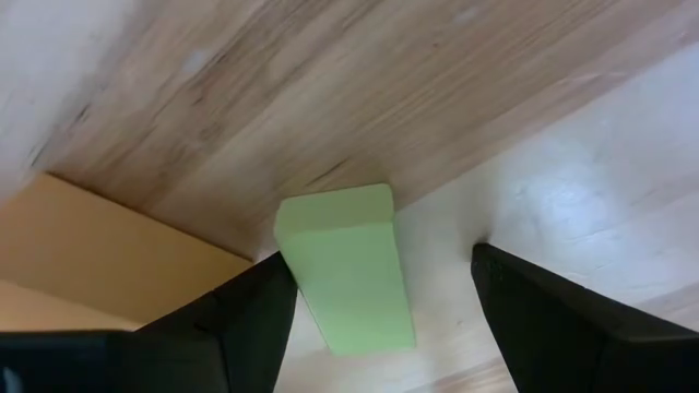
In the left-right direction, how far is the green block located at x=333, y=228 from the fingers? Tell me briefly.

It comes to 1.4 centimeters to the left.

